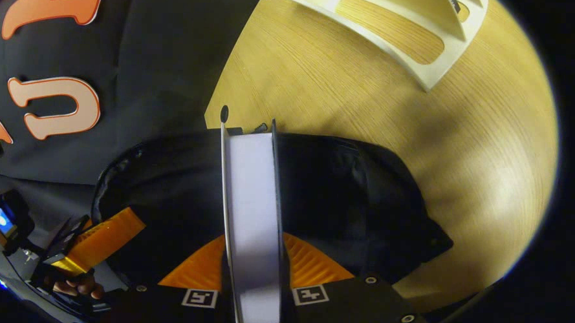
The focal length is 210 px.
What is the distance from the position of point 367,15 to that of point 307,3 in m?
0.165

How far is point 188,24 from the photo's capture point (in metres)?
0.349

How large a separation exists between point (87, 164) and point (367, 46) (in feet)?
3.269

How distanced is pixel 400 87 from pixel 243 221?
0.802 feet

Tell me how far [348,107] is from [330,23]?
0.548ft

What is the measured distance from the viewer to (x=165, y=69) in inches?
17.18

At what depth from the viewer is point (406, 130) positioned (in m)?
0.227

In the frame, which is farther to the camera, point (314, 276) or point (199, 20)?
point (199, 20)

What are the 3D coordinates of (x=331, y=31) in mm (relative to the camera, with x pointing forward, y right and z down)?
(270, 85, -232)

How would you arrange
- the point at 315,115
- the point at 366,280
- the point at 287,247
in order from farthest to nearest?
the point at 315,115 > the point at 287,247 > the point at 366,280

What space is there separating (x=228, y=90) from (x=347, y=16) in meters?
0.415

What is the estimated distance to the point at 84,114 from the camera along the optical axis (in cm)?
37.0

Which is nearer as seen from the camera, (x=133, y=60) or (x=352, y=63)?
(x=352, y=63)

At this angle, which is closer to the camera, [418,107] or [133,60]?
[418,107]

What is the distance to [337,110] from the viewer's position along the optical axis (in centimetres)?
29.7

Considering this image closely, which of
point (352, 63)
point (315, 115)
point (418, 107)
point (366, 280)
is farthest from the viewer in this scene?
point (315, 115)

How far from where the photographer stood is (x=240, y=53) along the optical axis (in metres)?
0.477

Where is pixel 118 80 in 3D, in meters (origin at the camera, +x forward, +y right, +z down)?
(0.365, -0.432, -0.240)

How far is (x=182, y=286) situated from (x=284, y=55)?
41.9cm

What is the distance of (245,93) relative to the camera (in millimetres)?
479

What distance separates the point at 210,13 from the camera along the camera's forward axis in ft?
1.153

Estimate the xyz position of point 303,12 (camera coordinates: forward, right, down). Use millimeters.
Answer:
(298, 49, -316)

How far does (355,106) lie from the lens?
0.896 ft
